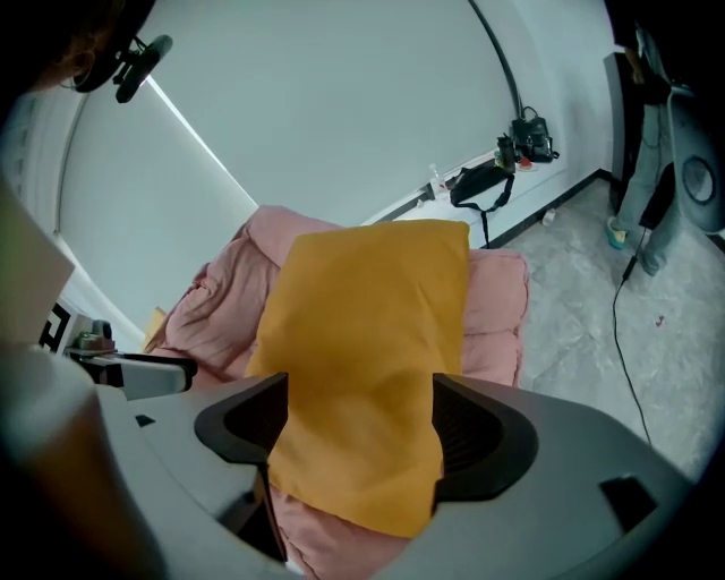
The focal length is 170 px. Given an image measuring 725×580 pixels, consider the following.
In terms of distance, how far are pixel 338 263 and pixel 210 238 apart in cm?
97.5

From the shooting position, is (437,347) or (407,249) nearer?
(437,347)

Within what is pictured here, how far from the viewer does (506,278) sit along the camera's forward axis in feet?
0.76

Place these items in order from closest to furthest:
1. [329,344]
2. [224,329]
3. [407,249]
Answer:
1. [329,344]
2. [407,249]
3. [224,329]

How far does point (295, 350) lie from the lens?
0.722 feet

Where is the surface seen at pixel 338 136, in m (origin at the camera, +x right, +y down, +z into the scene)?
(-0.112, -0.690, 0.605)

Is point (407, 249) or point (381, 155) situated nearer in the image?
point (407, 249)

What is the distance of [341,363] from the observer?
189 mm

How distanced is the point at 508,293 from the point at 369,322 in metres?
0.24

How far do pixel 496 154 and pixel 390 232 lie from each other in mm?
1115

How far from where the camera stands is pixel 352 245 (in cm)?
28.0

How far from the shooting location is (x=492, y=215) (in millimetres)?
719

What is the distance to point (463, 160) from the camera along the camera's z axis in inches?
28.88

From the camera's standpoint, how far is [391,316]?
0.646 ft

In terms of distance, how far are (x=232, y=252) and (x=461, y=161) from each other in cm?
115.2

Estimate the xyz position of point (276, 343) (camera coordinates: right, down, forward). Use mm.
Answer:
(-133, 82, 241)

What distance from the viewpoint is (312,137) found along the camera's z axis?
0.59 m

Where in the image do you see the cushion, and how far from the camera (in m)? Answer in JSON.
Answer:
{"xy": [374, 340], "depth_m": 0.191}
